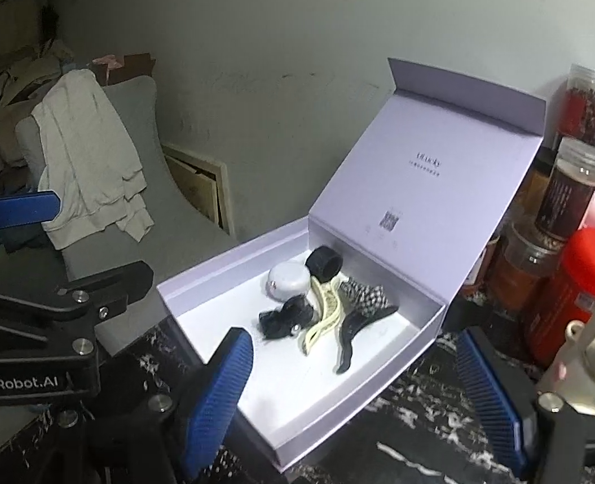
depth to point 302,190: 31.5 in
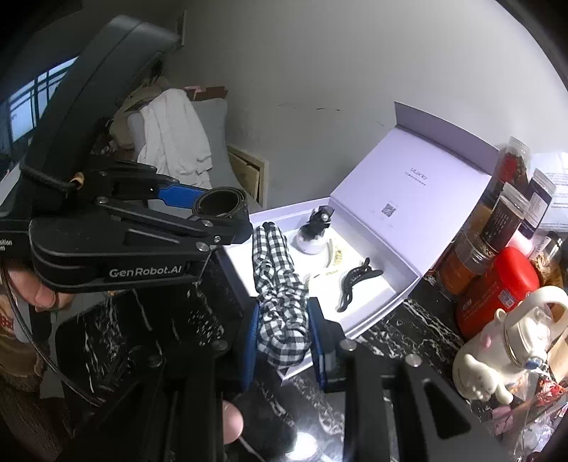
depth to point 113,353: 7.7 in
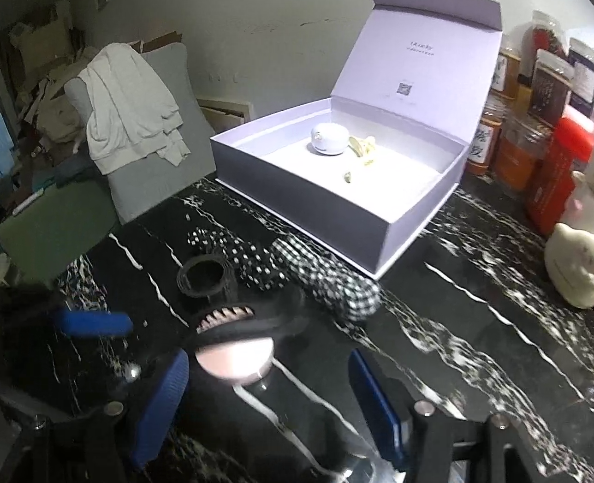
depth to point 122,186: 28.4 in
